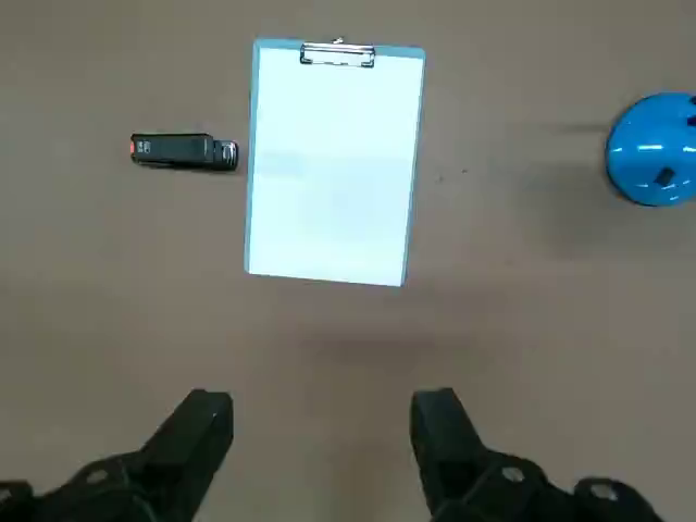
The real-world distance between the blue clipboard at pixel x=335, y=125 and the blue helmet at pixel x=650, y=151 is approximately 39.1 cm.
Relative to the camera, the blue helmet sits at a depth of 50.9 cm.
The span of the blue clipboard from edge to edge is 22.2 cm.
